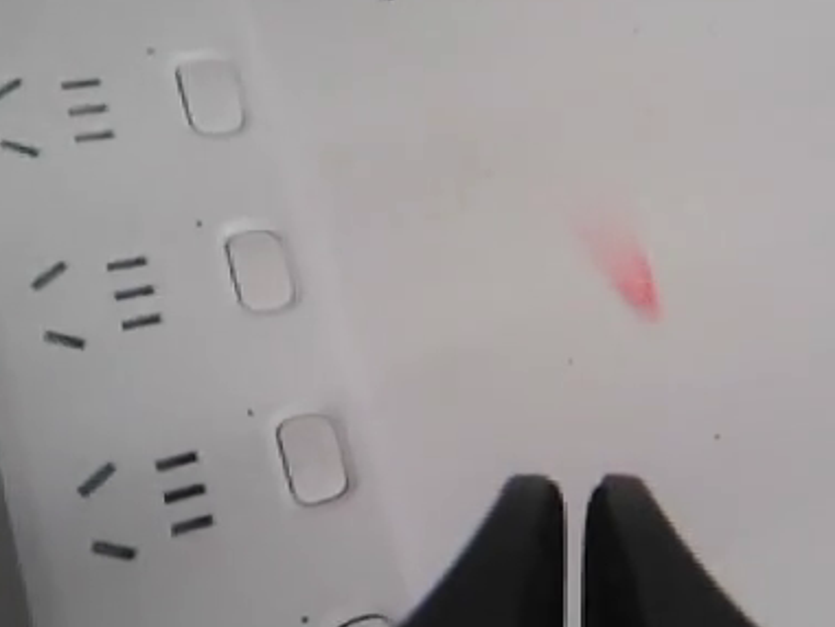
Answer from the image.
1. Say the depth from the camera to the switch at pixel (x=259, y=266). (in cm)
23.0 centimeters.
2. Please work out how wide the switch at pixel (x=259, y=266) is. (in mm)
13 millimeters.
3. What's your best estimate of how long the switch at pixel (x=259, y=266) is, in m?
0.018 meters.
